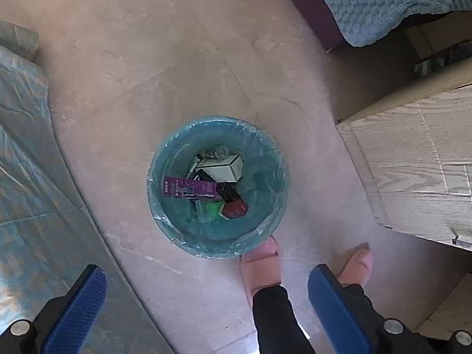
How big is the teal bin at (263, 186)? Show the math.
True size ≈ 23.9 cm
Opposite edges: (218, 116), (218, 258)
Size in pixels = 258 - 116 = 142 px
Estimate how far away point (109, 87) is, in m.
0.673
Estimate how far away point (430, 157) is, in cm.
41.3
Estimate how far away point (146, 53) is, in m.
0.675
